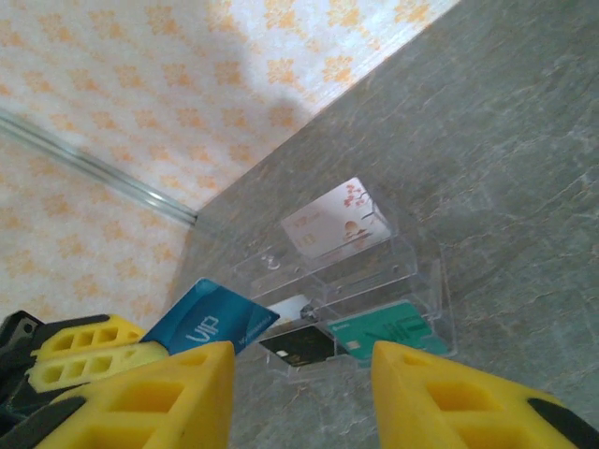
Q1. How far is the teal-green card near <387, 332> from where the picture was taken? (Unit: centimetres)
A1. Roughly 29.4 cm

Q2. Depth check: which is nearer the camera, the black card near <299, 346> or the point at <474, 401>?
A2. The point at <474, 401>

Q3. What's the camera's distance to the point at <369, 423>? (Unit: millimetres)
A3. Roughly 304 mm

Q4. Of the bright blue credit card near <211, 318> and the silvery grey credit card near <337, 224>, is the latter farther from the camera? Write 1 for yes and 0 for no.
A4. 1

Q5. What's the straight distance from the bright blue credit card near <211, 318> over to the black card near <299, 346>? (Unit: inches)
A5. Roughly 7.4 in

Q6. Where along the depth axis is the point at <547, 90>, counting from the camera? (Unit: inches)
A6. Roughly 12.6 in

